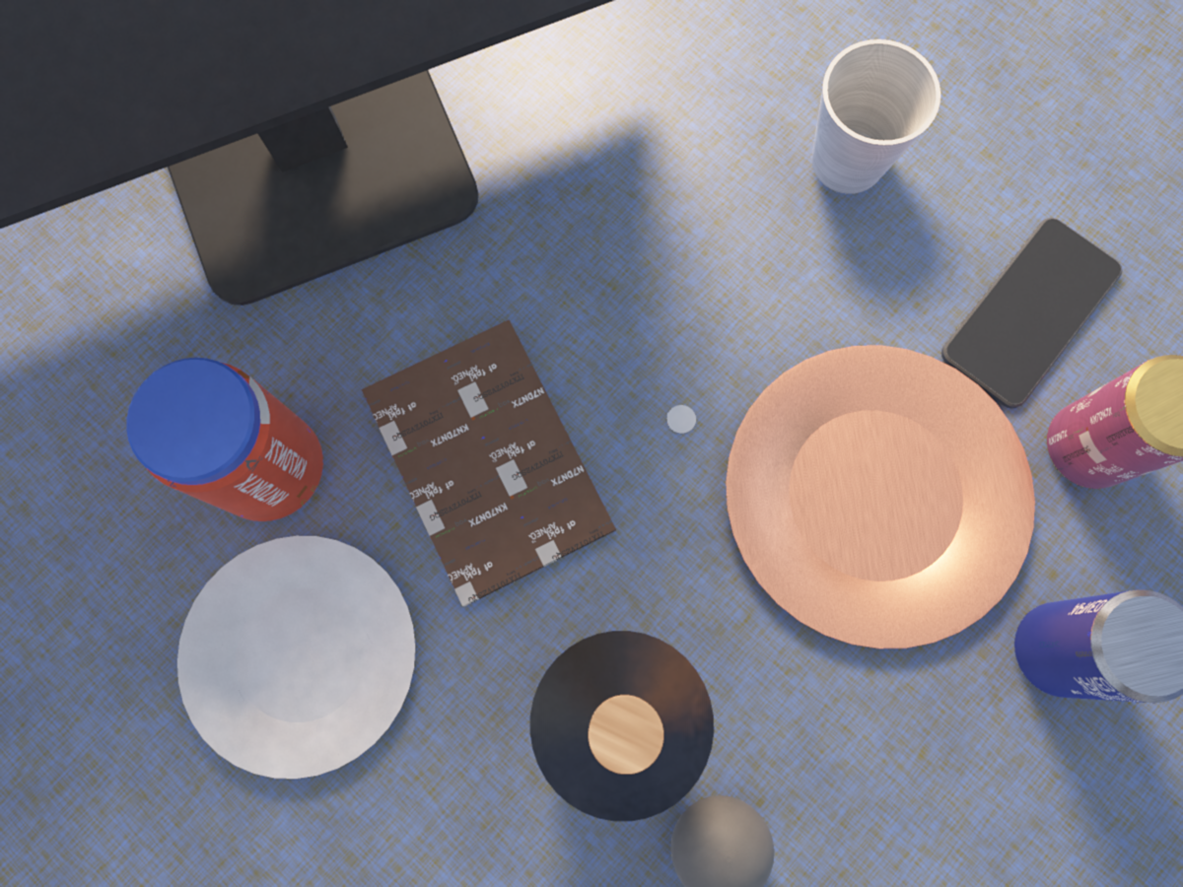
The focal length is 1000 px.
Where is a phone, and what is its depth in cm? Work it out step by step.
Location: (1031, 312)
Opposite edges: (993, 282), (1071, 341)
Size in the image = sqrt((1071 - 993)^2 + (341 - 282)^2) = 98 px
Real size: about 7.2 cm
Depth = focal length * real size / size in the image = 1000 * 7.2 / 98 = 73.5 cm
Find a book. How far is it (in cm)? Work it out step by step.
Location: (487, 462)
Opposite edges: (433, 355), (539, 568)
Size in the image = sqrt((539 - 433)^2 + (568 - 355)^2) = 238 px
Real size: about 17.8 cm
Depth = focal length * real size / size in the image = 1000 * 17.8 / 238 = 74.8 cm
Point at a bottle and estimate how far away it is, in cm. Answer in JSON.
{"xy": [621, 725], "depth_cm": 40.2}
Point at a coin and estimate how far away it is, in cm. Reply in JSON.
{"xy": [681, 419], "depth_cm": 74.7}
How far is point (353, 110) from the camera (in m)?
0.797
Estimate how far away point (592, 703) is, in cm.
43.2
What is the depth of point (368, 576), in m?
0.712
